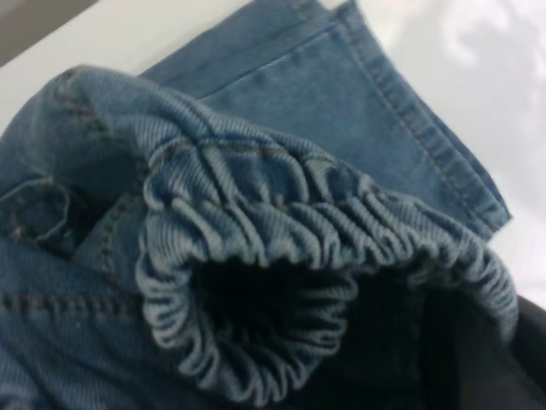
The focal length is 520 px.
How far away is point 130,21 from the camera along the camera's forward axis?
314 millimetres

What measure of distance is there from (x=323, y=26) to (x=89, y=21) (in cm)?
14.4

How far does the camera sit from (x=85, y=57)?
0.305 metres

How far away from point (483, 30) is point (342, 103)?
5.13 inches

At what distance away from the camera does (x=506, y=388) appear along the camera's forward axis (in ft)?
0.280

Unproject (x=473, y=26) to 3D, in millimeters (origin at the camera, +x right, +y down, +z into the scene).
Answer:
(140, -133, 379)

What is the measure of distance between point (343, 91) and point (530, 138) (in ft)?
0.493

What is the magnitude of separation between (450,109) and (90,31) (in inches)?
9.41

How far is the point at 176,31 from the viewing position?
32.0 centimetres

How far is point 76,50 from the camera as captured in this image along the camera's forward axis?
0.304m

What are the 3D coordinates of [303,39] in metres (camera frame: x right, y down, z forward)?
(0.016, -0.111, 0.338)

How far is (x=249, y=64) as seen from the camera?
1.074 ft

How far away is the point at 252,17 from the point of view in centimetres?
33.3

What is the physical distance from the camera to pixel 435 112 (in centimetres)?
36.4

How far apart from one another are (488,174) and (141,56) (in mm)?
239

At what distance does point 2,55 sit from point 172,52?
9.4 centimetres

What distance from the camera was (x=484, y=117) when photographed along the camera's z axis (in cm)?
37.4

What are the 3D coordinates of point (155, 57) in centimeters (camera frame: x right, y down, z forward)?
(-7.4, -9.2, 31.6)
